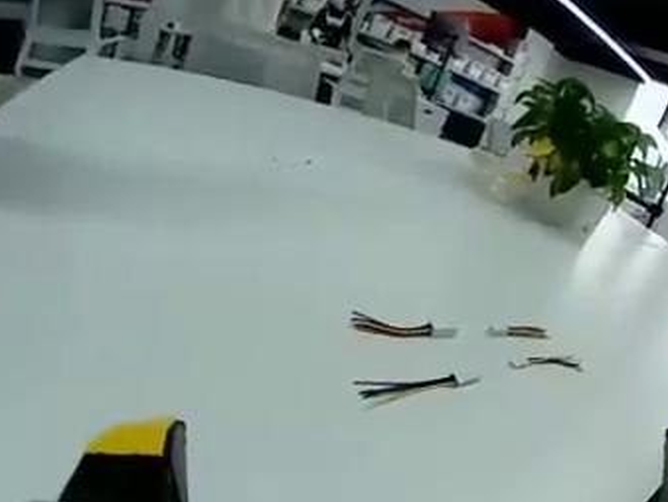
Operator: Say which is nearer to the lens: the point at [548, 342] or the point at [234, 374]. Tell me briefly.
Robot: The point at [234, 374], I think.
Operator: dist the point at [388, 382] to the point at [299, 441]? Tell me briefly.
Robot: Somewhere around 8.4 cm.
Operator: Please report the distance between the lens and the point at [501, 263]. Tell me briefly.
Robot: Its depth is about 52.4 cm.
